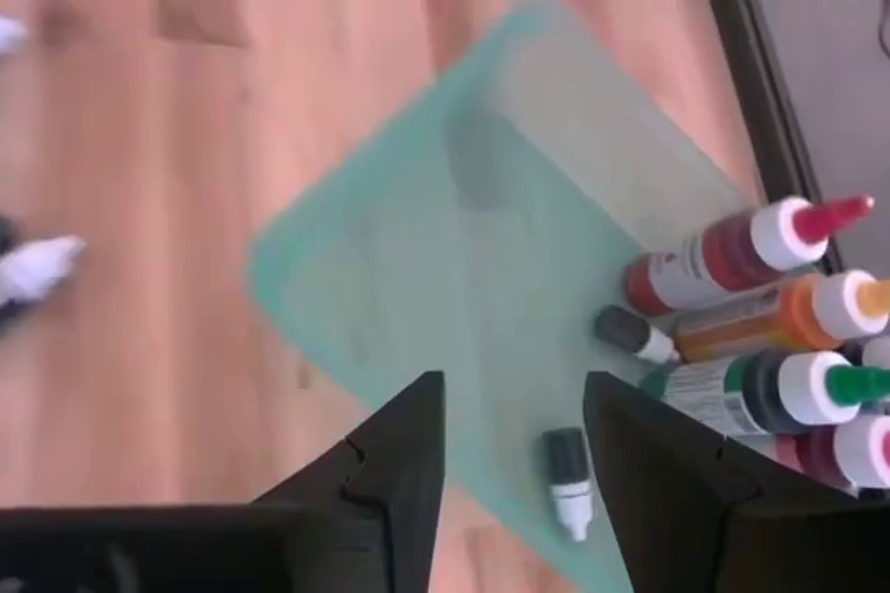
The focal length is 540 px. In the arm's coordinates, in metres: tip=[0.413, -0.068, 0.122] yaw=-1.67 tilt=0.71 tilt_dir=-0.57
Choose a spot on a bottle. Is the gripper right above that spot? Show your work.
Bottle: pixel (765, 241)
Spot straight below the gripper: (375, 418)
Gap right in the picture ≈ 0.139 m
Gap up in the picture ≈ 0.069 m
Picture right, in the arm's axes = (cos(yaw), sin(yaw)) = (cos(-1.67), sin(-1.67)) = (-0.099, -0.995)
Picture up, in the arm's axes = (-sin(yaw), cos(yaw)) = (0.995, -0.099)
Move = gap right · picture right + gap up · picture up = 0.139 · (-0.099, -0.995) + 0.069 · (0.995, -0.099) = (0.055, -0.145) m
New position = tip + move = (0.413, -0.068) + (0.055, -0.145) = (0.468, -0.213) m
Distance to move = √(0.055² + (-0.145)²) = 0.155 m
Lined up (within 0.02 m)? 0.155 ≥ 0.02, so no
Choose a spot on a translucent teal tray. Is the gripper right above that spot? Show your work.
Translucent teal tray: pixel (439, 262)
Spot straight below the gripper: (375, 418)
Gap right in the picture ≈ 0.028 m
Gap up in the picture ≈ 0.074 m
Picture right, in the arm's axes = (cos(yaw), sin(yaw)) = (cos(-1.67), sin(-1.67)) = (-0.099, -0.995)
Picture up, in the arm's axes = (-sin(yaw), cos(yaw)) = (0.995, -0.099)
Move = gap right · picture right + gap up · picture up = 0.028 · (-0.099, -0.995) + 0.074 · (0.995, -0.099) = (0.071, -0.035) m
New position = tip + move = (0.413, -0.068) + (0.071, -0.035) = (0.484, -0.103) m
Distance to move = √(0.071² + (-0.035)²) = 0.079 m
Lined up (within 0.02 m)? 0.079 ≥ 0.02, so no
